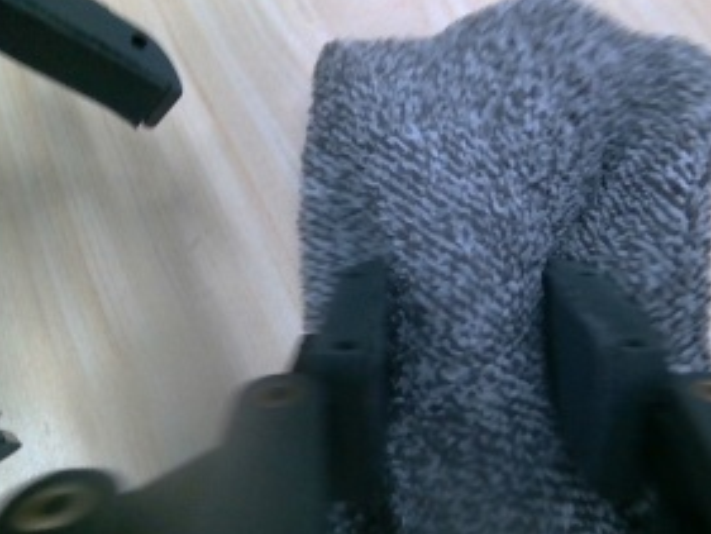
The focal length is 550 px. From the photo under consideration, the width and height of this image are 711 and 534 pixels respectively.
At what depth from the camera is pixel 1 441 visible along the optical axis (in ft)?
0.326

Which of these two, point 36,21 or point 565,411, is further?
point 36,21

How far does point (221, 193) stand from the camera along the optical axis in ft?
0.498

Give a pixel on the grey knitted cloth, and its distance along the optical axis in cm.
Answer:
[514, 160], 8.9 cm

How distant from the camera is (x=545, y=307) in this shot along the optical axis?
0.287 feet

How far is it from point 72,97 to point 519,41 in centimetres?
13.6

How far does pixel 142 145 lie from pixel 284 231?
2.01 inches

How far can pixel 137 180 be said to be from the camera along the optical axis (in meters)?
0.158

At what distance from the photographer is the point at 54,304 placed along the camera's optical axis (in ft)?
0.493

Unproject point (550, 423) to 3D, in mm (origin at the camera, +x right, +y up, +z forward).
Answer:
(31, -25, 84)

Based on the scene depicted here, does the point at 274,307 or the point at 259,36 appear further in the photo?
the point at 259,36

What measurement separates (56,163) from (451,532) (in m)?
0.145

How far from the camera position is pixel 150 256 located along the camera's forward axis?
15.0 cm

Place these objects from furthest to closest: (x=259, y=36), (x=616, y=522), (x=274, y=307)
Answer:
(x=259, y=36) > (x=274, y=307) > (x=616, y=522)

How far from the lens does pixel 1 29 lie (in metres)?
0.112

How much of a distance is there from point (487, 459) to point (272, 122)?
4.29 inches

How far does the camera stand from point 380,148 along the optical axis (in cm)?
10.0

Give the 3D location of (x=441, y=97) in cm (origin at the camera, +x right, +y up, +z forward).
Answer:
(1.5, 3.0, 9.6)
